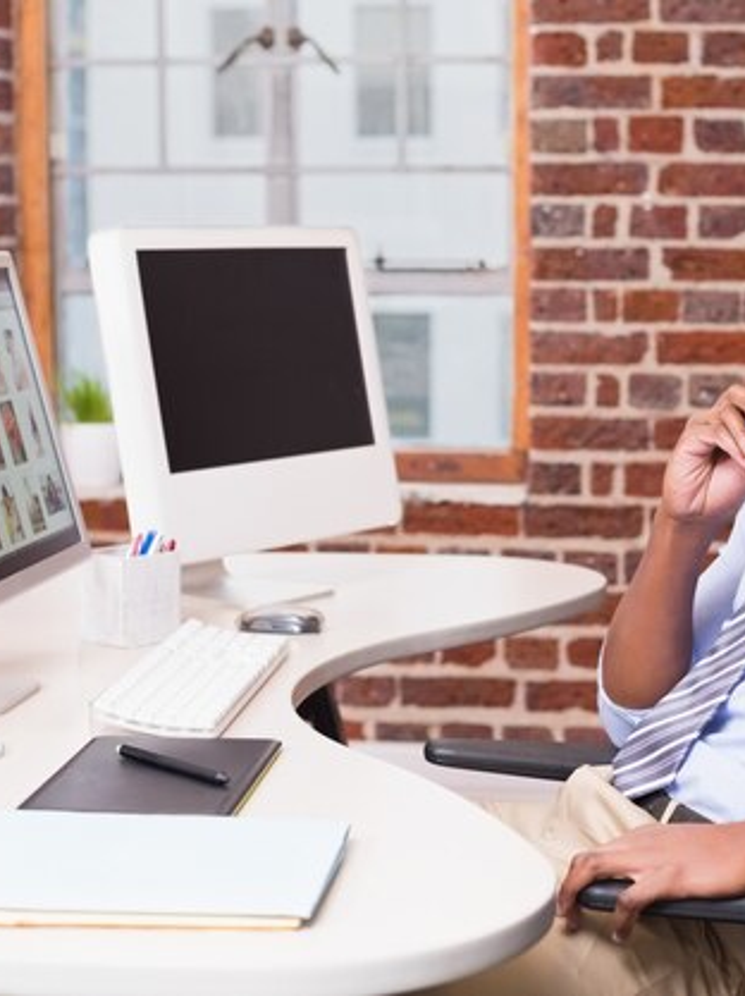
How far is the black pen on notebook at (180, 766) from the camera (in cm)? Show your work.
Endpoints: (117, 749), (228, 783)
Real size ≈ 10.1 cm
Apparent size = √((228 − 117)² + (783 − 749)²) = 116 px
Focal length ≈ 1970 px
Depth = focal length × real size / apparent size = 1970 × 10.1 / 116 = 171.5 cm
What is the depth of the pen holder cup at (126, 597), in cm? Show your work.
Endpoints: (120, 546), (120, 648)
Real size ≈ 12.0 cm
Apparent size = 648 − 546 = 102 px
Depth = focal length × real size / apparent size = 1970 × 12.0 / 102 = 231.8 cm
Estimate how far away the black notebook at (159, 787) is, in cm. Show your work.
Endpoints: (19, 806), (280, 745)
Real size ≈ 22.9 cm
Apparent size = √((280 − 19)² + (806 − 745)²) = 268 px
Depth = focal length × real size / apparent size = 1970 × 22.9 / 268 = 168.3 cm
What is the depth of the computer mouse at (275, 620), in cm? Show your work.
Endpoints: (239, 616), (324, 622)
Real size ≈ 10.3 cm
Apparent size = √((324 − 239)² + (622 − 616)²) = 85 px
Depth = focal length × real size / apparent size = 1970 × 10.3 / 85 = 238.7 cm
